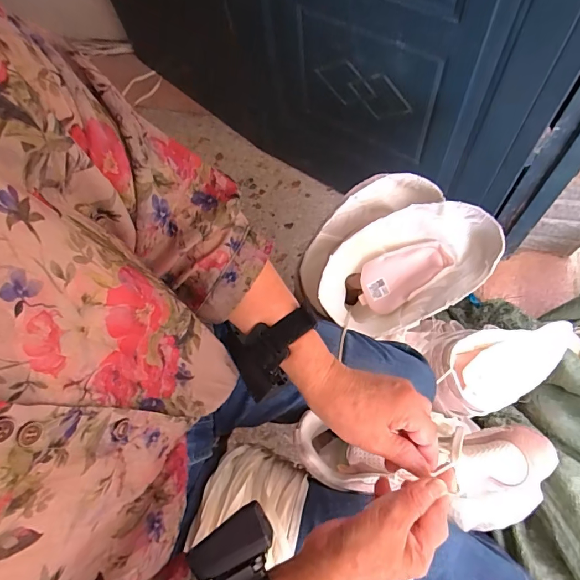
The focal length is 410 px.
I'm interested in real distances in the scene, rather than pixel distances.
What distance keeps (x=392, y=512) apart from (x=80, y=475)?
207 millimetres

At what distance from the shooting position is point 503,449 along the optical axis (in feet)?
1.269

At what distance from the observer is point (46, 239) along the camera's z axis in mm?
191

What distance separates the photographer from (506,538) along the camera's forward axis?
0.662m

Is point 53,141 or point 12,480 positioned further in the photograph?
point 53,141

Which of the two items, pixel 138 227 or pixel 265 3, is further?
pixel 265 3

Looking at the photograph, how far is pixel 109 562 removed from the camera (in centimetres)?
25.4

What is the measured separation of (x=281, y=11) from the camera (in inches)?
30.46

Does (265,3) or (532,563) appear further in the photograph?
(265,3)

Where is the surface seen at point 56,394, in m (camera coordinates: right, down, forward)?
(-0.118, 0.053, 0.206)

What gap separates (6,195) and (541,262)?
1.062 metres

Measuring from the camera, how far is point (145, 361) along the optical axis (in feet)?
0.897

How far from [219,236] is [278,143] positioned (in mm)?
861

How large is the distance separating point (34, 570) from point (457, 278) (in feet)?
1.564

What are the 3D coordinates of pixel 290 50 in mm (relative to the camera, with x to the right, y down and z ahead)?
(2, -490, 838)

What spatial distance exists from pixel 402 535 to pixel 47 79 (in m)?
0.351

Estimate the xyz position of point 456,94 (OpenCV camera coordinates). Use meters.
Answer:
(0.276, -0.324, 0.678)

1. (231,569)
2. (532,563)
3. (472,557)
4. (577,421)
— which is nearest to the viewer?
(231,569)

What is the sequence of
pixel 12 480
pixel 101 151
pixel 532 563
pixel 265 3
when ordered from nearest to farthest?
pixel 12 480
pixel 101 151
pixel 532 563
pixel 265 3

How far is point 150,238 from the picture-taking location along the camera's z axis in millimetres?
299

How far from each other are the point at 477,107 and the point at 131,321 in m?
0.683

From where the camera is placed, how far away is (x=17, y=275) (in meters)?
0.186

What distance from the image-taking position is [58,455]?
20.9 cm
